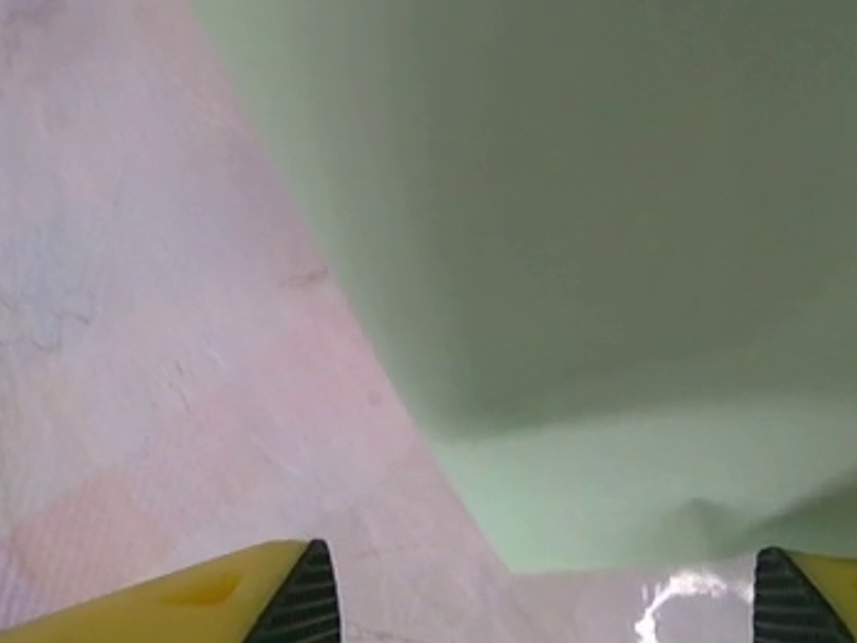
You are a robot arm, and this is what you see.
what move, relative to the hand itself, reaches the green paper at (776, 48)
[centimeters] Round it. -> 2 cm to the right, then 5 cm up, then 0 cm back.
